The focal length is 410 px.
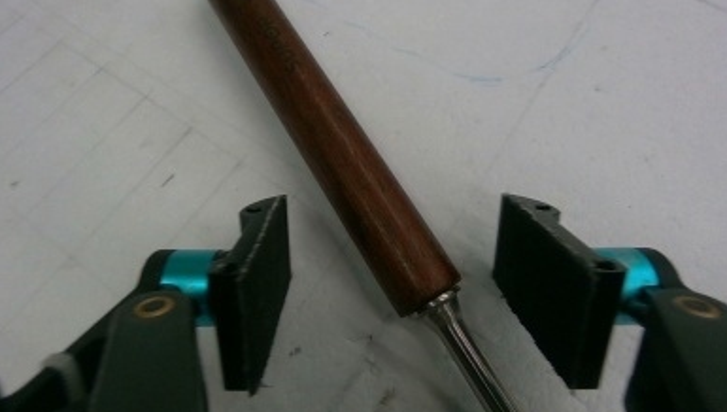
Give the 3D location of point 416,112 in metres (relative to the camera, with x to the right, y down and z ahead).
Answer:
(0.015, -0.028, 0.122)

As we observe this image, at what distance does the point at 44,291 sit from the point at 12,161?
1.66 inches

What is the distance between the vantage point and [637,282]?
72 mm

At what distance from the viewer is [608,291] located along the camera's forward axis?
6.5 cm

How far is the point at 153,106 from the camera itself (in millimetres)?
122

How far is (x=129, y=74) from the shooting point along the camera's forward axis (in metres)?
0.126

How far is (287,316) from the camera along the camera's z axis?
101mm

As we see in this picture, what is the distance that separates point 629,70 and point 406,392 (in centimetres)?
11.5

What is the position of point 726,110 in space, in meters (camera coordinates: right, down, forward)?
(0.106, -0.028, 0.123)

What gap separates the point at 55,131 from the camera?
0.389 ft

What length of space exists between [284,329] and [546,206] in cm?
6.6

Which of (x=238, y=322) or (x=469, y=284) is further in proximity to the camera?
(x=469, y=284)

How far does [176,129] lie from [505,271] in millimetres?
98

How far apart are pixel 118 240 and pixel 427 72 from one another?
0.101m

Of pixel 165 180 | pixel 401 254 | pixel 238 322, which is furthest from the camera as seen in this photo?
pixel 165 180

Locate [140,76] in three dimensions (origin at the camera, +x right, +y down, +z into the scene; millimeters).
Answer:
(-70, -40, 126)

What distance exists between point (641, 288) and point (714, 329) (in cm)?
1.4

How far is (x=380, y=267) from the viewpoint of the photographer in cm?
9.5

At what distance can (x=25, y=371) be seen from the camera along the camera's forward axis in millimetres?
96

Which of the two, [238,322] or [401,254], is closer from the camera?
[238,322]

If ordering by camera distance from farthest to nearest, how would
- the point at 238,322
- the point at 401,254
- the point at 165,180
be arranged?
the point at 165,180 → the point at 401,254 → the point at 238,322

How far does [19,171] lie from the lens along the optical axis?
0.114 metres

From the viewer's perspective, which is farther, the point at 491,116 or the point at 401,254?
the point at 491,116
